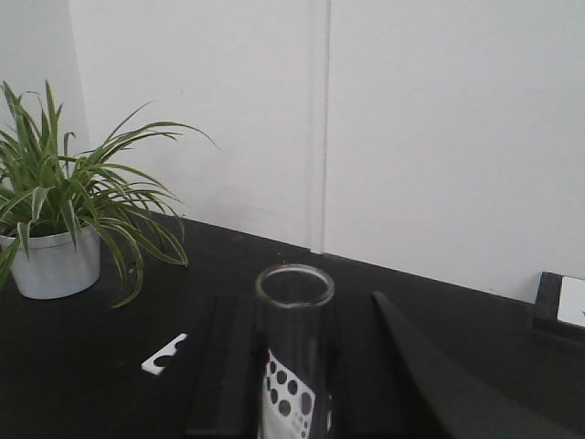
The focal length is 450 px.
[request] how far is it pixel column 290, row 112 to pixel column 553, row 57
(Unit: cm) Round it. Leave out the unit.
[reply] 48
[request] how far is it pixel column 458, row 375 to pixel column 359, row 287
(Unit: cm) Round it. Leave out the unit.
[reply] 80
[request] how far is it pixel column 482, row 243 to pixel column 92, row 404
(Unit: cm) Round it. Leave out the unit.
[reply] 68
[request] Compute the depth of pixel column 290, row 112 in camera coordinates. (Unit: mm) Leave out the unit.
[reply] 945
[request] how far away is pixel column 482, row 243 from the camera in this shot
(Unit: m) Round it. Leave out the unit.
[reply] 0.83
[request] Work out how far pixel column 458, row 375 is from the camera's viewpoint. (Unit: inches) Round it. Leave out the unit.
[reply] 3
